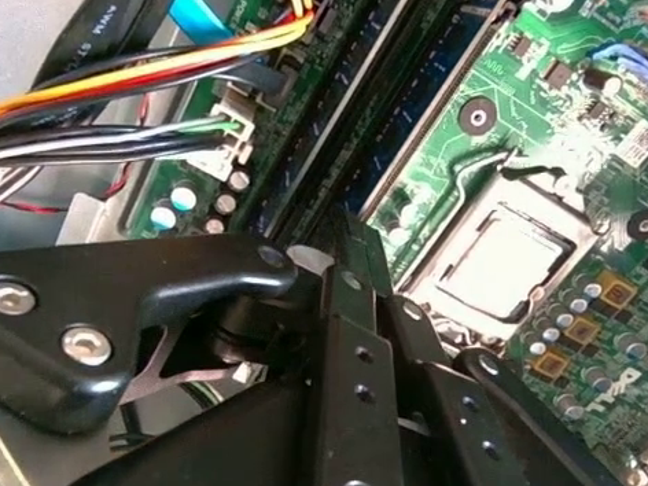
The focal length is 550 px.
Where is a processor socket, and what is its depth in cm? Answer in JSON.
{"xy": [512, 247], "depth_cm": 18.5}
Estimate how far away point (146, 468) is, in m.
0.063
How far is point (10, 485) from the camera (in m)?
0.063
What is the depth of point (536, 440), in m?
0.101
